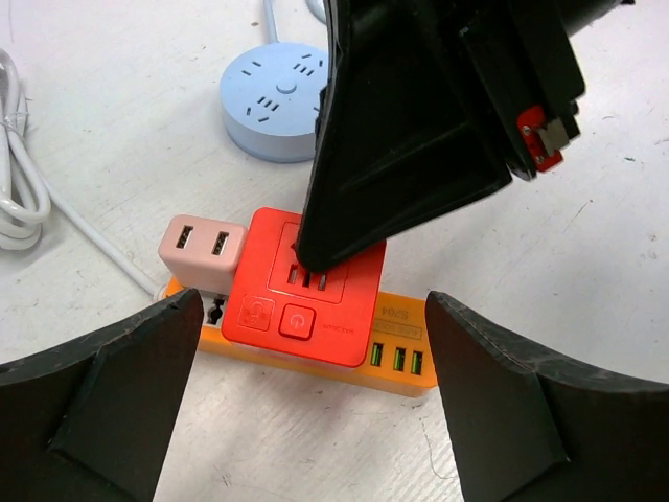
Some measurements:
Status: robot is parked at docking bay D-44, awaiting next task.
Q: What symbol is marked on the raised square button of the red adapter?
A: A power symbol.
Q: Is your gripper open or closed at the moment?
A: It's open.
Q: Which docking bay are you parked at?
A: I'm parked at docking bay D-44.
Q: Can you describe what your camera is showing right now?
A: Black gripper fingers are around a red plug adapter that sits on an orange power strip, with a pink plug, a round blue socket and white cable also on a scuffed white surface.
Q: Would the red cube plug at [303, 284] be farther from the viewpoint than the orange power strip at [402, 356]? Write 1 for yes and 0 for no.
A: 0
Q: what is the distance from camera to the spot at pixel [347, 460] minus the distance to the spot at pixel [494, 343]
Answer in a sentence.
A: Along the optical axis, the spot at pixel [347, 460] is offset behind the spot at pixel [494, 343] by 130 millimetres.
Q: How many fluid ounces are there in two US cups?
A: 16 fluid ounces.
Q: If you measured straight from the pink USB adapter at [202, 248] to the blue round socket at [274, 99] with a ruler, what would you get? Answer in a sentence.
A: Taking depth into account, the pink USB adapter at [202, 248] and the blue round socket at [274, 99] are 157 millimetres apart.
Q: How far away from the viewer does the blue round socket at [274, 99] sit? Answer in a sentence.
A: Looking through the camera, the blue round socket at [274, 99] is about 301 millimetres away.
